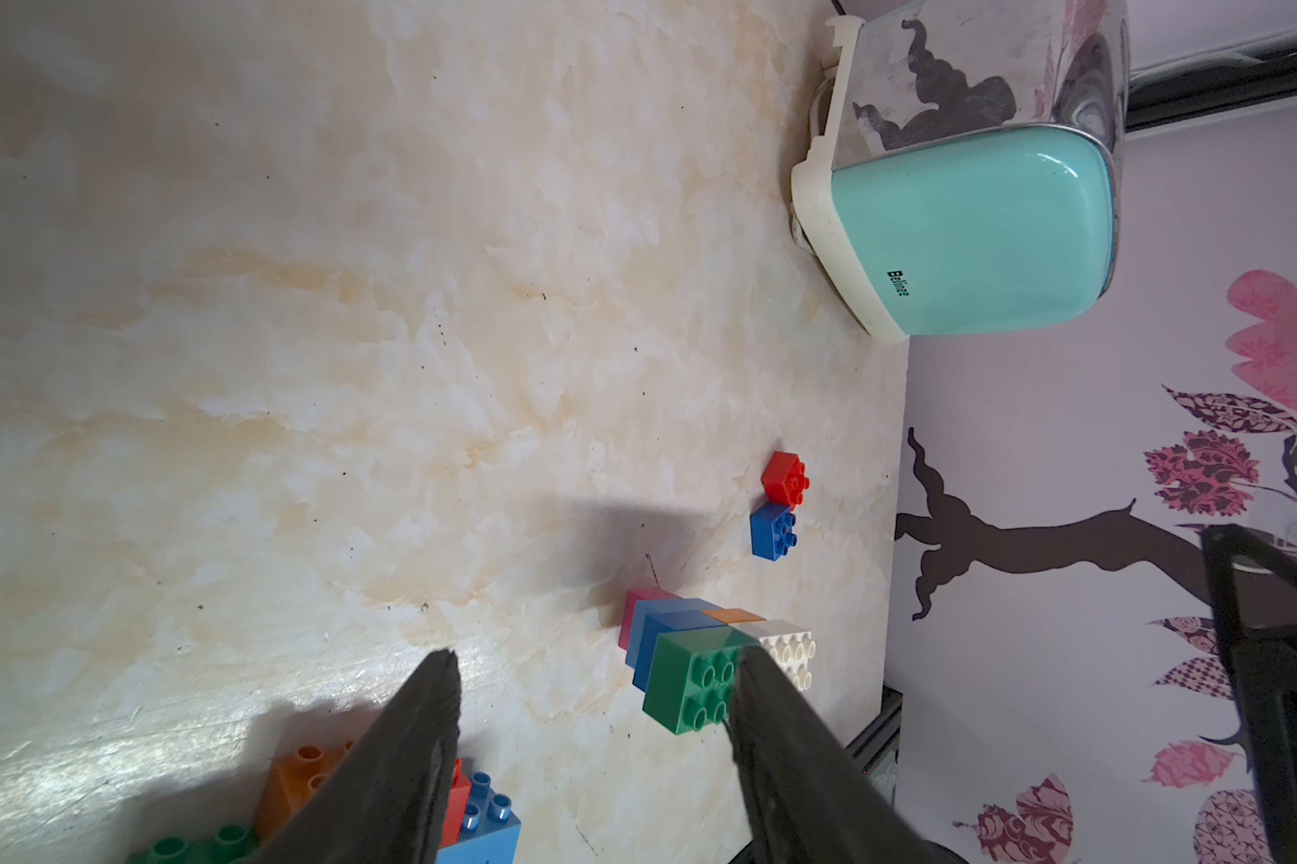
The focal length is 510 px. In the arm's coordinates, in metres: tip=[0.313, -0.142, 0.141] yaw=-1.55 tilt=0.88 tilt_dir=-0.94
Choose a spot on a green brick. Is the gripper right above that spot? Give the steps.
Green brick: at (693, 665)
Spot straight below the gripper: (350, 542)
Gap right in the picture ≈ 0.112 m
Gap up in the picture ≈ -0.056 m
Picture right, in the arm's axes = (cos(yaw), sin(yaw)) = (cos(-1.55), sin(-1.55)) = (0.021, -1.000)
Picture up, in the arm's axes = (-sin(yaw), cos(yaw)) = (1.000, 0.021)
Move = gap right × picture right + gap up × picture up = 0.112 × (0.021, -1.000) + (-0.056) × (1.000, 0.021) = (-0.054, -0.113) m
Goal = tip + move = (0.313, -0.142) + (-0.054, -0.113) = (0.259, -0.255) m
Length of the move = √((-0.054)² + (-0.113)²) = 0.125 m
Lined up (within 0.02 m)? 0.125 ≥ 0.02, so no
